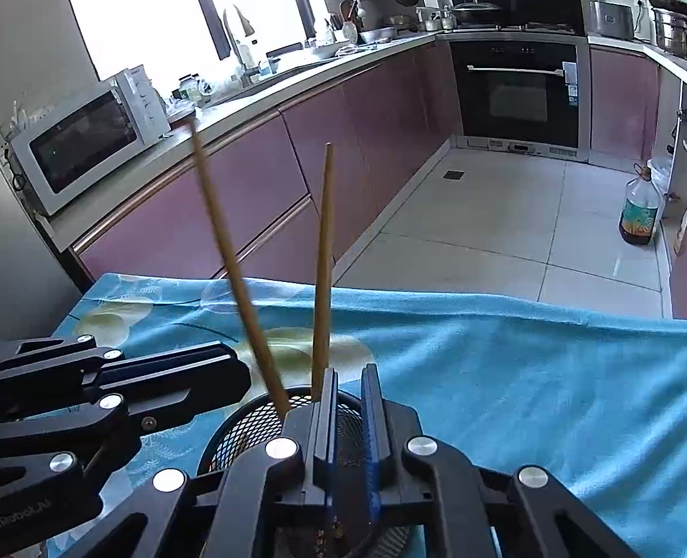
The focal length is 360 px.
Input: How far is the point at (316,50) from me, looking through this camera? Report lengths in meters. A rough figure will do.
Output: About 1.5 meters.
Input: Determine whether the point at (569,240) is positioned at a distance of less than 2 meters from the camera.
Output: Yes.
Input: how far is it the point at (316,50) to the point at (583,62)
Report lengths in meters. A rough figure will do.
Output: About 1.4 meters.
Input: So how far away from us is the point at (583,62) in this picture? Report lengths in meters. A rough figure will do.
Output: About 1.3 meters.
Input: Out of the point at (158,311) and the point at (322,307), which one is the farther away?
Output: The point at (158,311).
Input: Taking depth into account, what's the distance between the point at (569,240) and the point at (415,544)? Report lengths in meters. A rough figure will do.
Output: About 1.5 meters.
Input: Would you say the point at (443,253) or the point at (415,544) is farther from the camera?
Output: The point at (443,253).
